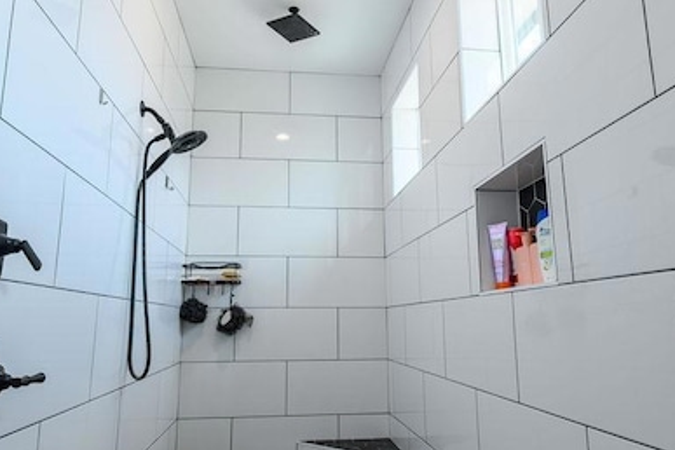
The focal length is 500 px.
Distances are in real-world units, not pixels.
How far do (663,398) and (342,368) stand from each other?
1801 mm

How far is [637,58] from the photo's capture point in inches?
32.6

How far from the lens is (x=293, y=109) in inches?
105

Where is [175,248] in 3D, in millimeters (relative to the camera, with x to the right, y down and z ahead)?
(-731, 106, 2228)

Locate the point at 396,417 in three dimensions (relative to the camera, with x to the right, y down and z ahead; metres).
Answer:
(0.27, 0.88, 2.30)

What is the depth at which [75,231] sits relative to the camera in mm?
1174

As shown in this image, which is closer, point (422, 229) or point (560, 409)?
point (560, 409)

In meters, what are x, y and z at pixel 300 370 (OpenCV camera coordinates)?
(-0.18, 0.70, 2.41)

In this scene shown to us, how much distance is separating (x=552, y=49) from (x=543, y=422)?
796 mm

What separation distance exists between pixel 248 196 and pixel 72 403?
151 centimetres

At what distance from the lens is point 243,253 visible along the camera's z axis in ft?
8.12

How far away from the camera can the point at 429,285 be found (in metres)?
1.88

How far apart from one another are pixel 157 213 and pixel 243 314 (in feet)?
2.27

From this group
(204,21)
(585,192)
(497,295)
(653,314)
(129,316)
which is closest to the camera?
(653,314)

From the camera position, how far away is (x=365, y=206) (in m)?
2.62

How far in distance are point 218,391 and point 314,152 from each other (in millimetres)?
1276

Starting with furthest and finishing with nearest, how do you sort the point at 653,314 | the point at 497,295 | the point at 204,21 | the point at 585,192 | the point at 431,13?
1. the point at 204,21
2. the point at 431,13
3. the point at 497,295
4. the point at 585,192
5. the point at 653,314

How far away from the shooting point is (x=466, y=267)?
5.08 ft

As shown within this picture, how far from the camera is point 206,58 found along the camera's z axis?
8.41ft

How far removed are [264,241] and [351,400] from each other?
883 mm

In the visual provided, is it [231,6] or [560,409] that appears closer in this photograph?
[560,409]

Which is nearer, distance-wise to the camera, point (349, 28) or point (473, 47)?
point (473, 47)

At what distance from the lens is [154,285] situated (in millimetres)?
1862
